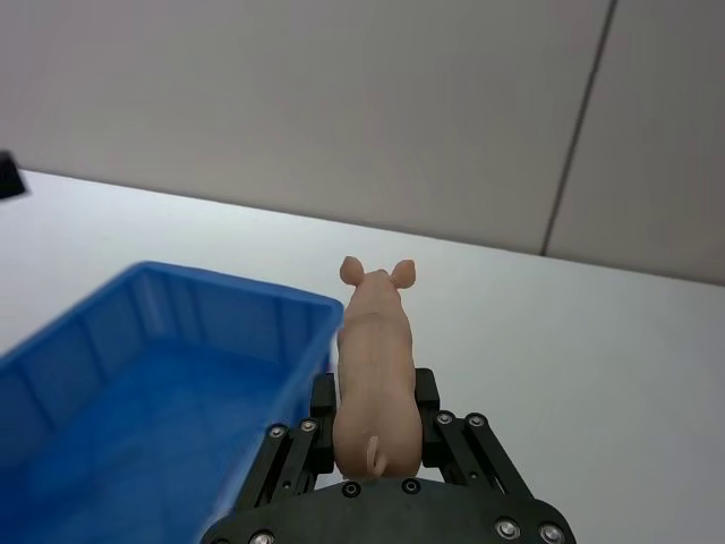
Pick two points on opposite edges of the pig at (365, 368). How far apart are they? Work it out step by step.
Physical size ≈ 2.6 cm
Edge pixels: (337, 368), (414, 368)
Apparent size = 414 - 337 = 77 px
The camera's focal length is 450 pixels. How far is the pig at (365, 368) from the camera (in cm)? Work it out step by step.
Distance = focal length × physical size / apparent size = 450 × 2.6 / 77 = 15.2 cm
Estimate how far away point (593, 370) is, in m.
0.371
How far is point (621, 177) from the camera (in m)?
0.461
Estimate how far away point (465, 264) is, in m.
0.508
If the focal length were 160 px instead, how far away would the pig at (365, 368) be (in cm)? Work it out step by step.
Distance = focal length × physical size / apparent size = 160 × 2.6 / 77 = 5.4 cm
